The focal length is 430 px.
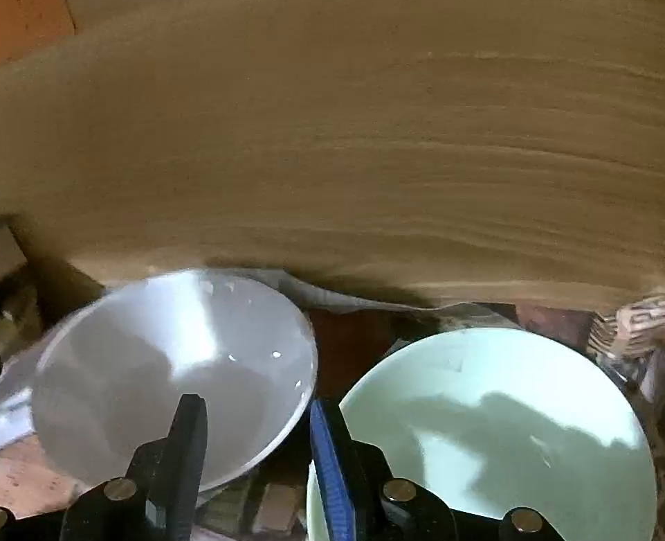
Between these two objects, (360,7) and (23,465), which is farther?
(23,465)

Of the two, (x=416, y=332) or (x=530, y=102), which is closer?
(x=530, y=102)

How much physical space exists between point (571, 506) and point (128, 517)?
0.587 ft

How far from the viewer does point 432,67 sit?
0.167 m

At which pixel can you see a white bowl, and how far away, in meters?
(170, 381), 0.237 meters

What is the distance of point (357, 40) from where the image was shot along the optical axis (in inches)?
6.45

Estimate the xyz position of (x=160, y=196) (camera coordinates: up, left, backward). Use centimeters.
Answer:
(4.4, 9.7, -22.7)

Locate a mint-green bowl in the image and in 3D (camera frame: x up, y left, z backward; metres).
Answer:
(495, 443), at (-0.079, -0.081, -0.182)

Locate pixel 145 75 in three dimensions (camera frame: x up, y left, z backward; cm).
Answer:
(9.8, 8.7, -18.1)

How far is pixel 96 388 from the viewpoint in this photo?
20.8 cm

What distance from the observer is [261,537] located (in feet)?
0.544

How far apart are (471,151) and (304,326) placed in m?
0.117

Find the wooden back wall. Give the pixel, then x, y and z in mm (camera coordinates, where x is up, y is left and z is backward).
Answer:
(336, 125), at (67, -4, -191)

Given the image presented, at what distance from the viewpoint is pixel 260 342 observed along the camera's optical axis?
0.736ft

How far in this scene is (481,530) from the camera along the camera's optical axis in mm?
71

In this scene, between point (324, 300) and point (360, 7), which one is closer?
point (360, 7)

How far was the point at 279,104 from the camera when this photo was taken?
187 mm

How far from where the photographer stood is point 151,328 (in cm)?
24.3

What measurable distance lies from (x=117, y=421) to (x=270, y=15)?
8.72 inches

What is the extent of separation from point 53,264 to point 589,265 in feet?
1.175
